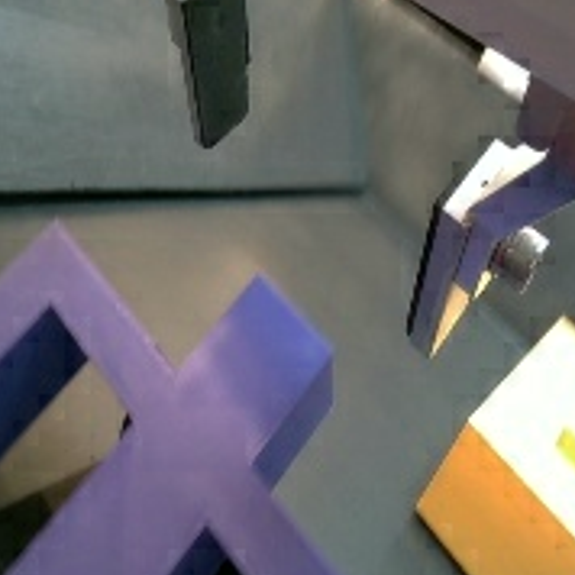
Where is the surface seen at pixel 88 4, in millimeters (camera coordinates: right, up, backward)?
(-130, 138, -333)

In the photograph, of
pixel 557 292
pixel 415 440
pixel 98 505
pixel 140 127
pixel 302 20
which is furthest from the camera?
pixel 302 20

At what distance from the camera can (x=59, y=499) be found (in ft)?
0.571

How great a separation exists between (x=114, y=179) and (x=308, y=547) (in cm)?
26.0

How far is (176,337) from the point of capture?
0.274 metres

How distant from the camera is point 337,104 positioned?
559mm

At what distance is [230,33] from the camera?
0.487 ft

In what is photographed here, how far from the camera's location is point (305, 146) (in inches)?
19.85

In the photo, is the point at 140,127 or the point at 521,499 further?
the point at 140,127

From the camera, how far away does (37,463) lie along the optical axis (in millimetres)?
188

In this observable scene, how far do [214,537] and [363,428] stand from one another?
0.575 feet

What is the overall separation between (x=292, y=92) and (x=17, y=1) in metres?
0.259

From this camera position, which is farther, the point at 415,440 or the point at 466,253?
the point at 415,440

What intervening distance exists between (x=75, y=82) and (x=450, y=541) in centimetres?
29.6

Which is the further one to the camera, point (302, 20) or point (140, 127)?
point (302, 20)

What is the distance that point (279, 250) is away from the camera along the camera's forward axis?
399 mm

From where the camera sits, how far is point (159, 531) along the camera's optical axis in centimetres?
12.3

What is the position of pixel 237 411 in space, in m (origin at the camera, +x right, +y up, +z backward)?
(-0.013, -0.025, -0.135)

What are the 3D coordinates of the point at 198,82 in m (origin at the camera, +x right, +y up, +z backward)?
(-0.026, 0.045, -0.148)

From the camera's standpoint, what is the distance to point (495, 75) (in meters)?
0.520

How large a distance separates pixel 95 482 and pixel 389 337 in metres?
0.286

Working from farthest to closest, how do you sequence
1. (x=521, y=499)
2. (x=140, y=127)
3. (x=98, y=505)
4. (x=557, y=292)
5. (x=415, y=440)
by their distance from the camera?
(x=557, y=292)
(x=140, y=127)
(x=415, y=440)
(x=521, y=499)
(x=98, y=505)

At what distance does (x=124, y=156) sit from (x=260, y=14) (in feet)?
0.666
